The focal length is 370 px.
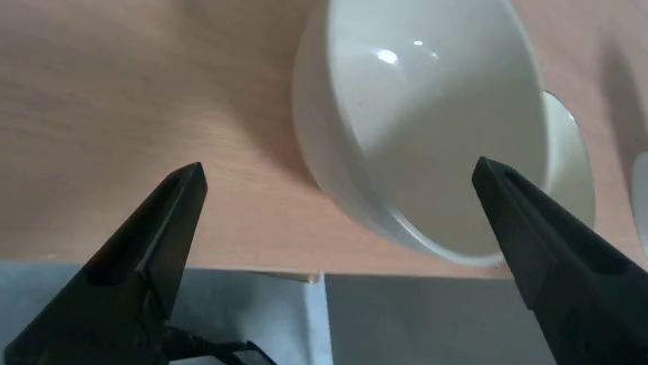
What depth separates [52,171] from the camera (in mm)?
123

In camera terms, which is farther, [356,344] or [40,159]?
[356,344]

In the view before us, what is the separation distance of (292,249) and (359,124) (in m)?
0.079

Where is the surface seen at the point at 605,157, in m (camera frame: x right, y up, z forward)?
(0.355, 0.031, 0.464)

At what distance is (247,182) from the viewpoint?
6.48 inches

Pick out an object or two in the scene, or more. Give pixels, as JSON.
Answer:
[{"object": "deep bowl", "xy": [427, 128]}]

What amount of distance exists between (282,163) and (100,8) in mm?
94

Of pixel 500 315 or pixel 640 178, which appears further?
pixel 500 315

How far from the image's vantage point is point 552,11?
0.430m

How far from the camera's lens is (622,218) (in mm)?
468

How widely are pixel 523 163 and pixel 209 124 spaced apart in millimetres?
156

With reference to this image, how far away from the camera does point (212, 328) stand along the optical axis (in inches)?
35.66

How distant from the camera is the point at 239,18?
16.9 centimetres

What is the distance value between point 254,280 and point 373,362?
1.208 ft

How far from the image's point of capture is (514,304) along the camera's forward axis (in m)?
0.563

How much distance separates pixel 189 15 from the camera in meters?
0.155

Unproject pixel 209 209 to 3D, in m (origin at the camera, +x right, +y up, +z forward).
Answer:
(-0.051, -0.012, 0.158)

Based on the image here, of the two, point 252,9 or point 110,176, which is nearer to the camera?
point 110,176
